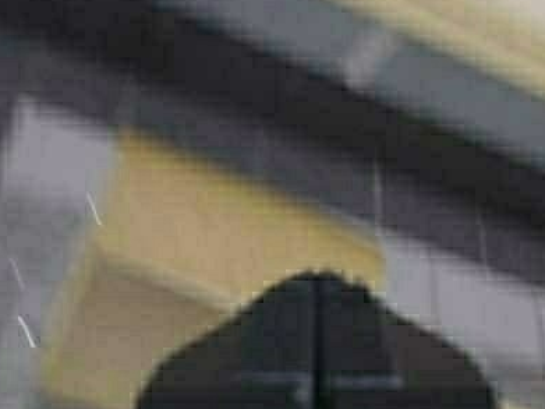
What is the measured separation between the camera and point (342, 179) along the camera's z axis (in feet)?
6.06

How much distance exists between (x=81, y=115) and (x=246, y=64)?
30.9 centimetres

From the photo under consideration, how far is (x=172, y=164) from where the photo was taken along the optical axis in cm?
113.2

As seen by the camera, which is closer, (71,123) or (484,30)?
(484,30)

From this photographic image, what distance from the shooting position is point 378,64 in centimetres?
169.3

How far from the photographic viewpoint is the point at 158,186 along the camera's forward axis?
1.12 meters

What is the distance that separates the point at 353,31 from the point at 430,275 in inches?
19.68

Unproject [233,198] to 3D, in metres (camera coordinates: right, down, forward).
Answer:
(-0.049, -0.007, 1.161)

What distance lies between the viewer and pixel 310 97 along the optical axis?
1771 mm

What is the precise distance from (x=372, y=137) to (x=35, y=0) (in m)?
0.68

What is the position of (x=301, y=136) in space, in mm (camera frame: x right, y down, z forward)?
(57, -132, 1806)

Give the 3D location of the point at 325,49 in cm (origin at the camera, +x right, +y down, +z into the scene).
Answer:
(9.5, -27.7, 167.4)

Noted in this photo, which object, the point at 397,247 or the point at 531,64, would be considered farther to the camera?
the point at 397,247

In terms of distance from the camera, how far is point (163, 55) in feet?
5.59

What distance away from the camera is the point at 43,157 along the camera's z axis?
1570 millimetres

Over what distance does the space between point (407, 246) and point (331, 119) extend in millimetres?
292

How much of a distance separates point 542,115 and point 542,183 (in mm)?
201

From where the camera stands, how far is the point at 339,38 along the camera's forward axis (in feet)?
5.45

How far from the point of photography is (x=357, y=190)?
72.75 inches

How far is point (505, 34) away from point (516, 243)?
90.0cm
